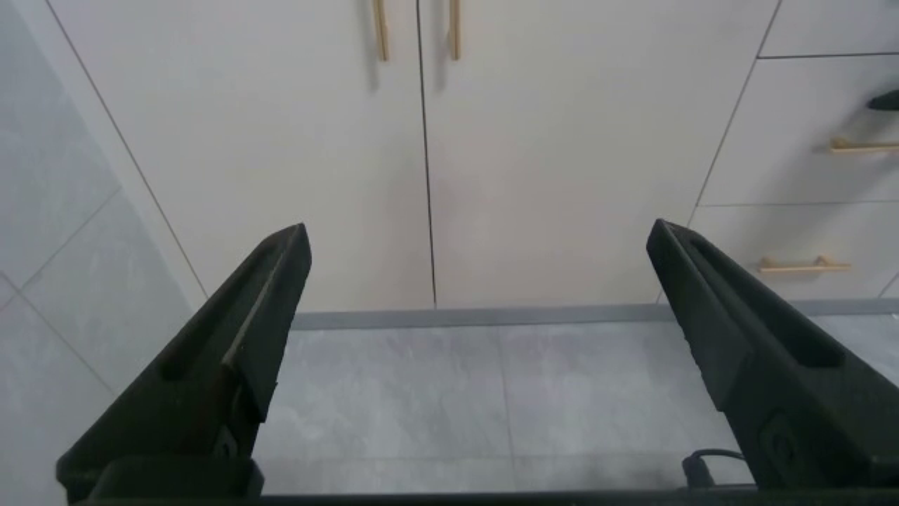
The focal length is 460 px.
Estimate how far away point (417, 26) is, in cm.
50.6
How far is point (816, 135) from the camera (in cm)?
63.4
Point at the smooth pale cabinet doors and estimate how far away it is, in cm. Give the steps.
Position in the image: (563, 141)
Edge pixels: (429, 153), (714, 153)
Apparent span = 714 - 429 = 285 px
Actual span ≈ 40.3 cm
Distance = focal length · actual span / apparent span = 460 · 40.3 / 285 = 65.0 cm
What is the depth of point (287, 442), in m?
0.79
